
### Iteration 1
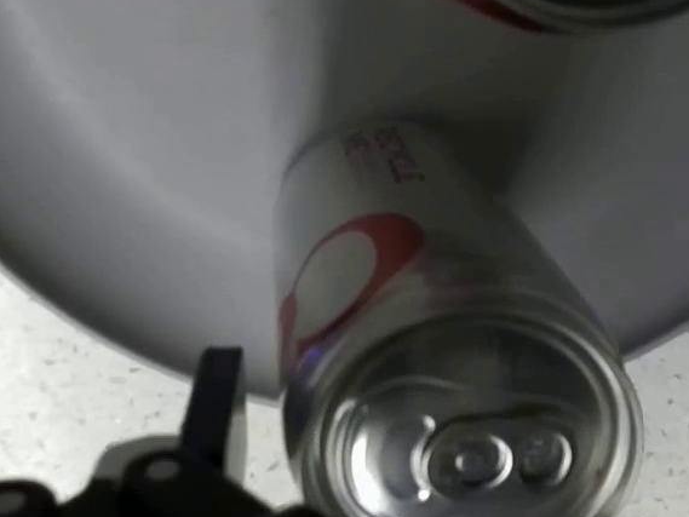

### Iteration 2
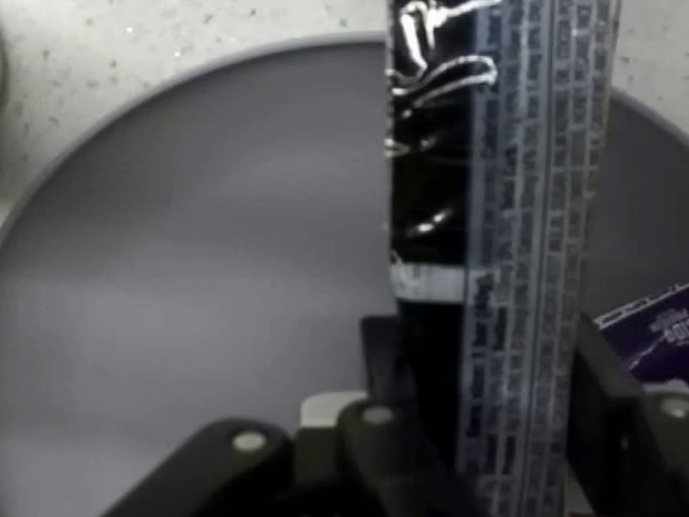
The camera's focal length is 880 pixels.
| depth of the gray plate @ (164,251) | 26.5 centimetres |
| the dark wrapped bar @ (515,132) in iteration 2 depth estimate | 13.2 centimetres |
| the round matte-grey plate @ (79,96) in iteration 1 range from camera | 21.0 centimetres |
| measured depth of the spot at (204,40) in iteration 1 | 20.9 centimetres |
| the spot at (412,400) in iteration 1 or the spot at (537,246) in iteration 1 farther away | the spot at (537,246) in iteration 1 |
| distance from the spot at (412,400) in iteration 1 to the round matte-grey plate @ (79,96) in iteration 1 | 12.3 centimetres |
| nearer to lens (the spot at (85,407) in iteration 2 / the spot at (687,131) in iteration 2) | the spot at (687,131) in iteration 2 |
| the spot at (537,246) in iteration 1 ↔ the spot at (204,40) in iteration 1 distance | 9.9 centimetres |
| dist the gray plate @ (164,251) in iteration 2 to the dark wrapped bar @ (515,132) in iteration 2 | 15.6 centimetres |
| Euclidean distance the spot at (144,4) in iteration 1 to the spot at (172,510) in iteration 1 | 13.9 centimetres |
